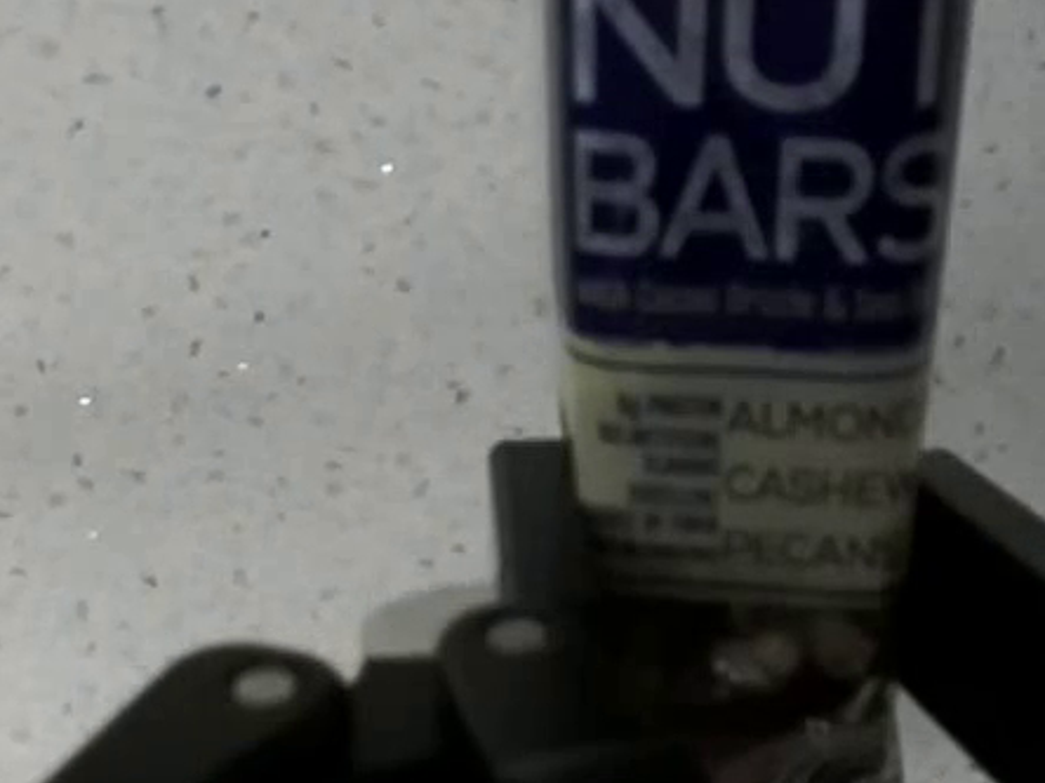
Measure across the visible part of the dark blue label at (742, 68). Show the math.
Real size ≈ 2.9 cm
Edges: (560, 65), (960, 72)
Apparent size = √((960 − 560)² + (72 − 65)²) = 400 px
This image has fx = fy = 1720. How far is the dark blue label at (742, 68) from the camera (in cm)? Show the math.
Depth = focal length × real size ÷ apparent size = 1720 × 2.9 ÷ 400 = 12.5 cm
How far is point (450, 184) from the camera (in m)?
0.270
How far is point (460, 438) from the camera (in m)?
0.285
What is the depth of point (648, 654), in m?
0.150
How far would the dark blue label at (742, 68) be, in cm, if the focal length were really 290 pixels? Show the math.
Depth = focal length × real size ÷ apparent size = 290 × 2.9 ÷ 400 = 2.1 cm
